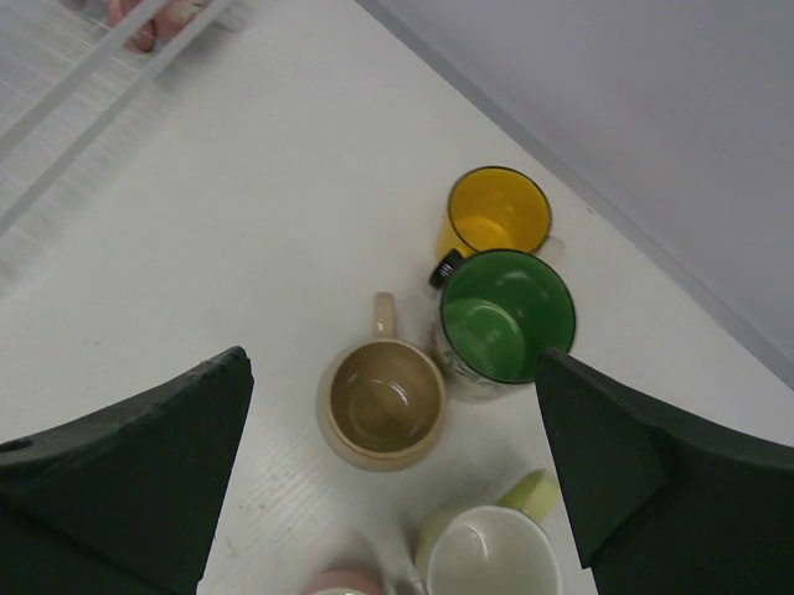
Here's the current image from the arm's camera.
Question: Can you tell me whether the beige mug located at <381, 396> or the yellow mug located at <498, 210> is closer to the gripper's fingertips?
Answer: the beige mug

Question: Which is farther from the robot gripper's fingertips: the handle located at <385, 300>, or the green mug located at <505, 306>?
Answer: the green mug

